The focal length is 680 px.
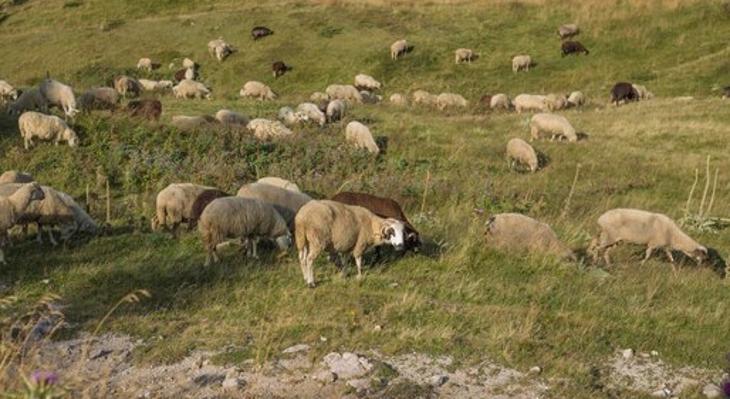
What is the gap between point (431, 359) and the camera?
8.49 meters

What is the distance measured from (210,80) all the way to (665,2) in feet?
96.2

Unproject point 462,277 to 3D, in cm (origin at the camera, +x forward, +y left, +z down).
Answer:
(1158, -166, 133)

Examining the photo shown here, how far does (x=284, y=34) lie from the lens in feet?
152

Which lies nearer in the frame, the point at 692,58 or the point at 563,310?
the point at 563,310

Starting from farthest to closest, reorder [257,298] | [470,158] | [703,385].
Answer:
[470,158]
[257,298]
[703,385]

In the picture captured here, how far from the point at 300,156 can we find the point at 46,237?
8.48 metres

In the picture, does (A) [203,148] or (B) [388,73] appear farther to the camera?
(B) [388,73]

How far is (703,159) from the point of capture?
74.0ft

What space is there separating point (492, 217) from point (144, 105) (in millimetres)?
15694

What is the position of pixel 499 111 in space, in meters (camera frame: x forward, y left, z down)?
(32.74, -6.46, -4.24)

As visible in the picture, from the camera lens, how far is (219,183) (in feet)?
56.9

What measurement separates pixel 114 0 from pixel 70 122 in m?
46.0

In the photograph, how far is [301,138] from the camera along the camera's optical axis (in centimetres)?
2270

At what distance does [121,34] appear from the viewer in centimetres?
4948

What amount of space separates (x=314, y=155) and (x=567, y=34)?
89.4 ft

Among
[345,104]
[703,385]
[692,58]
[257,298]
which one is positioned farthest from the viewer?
[692,58]

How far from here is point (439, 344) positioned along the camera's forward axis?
349 inches

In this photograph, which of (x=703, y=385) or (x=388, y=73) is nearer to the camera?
(x=703, y=385)

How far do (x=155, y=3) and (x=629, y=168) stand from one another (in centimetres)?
4922

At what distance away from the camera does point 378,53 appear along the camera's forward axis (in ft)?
139

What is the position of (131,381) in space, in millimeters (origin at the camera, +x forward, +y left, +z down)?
(7450, 2579, 2006)

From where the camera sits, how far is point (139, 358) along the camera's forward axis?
8043 mm
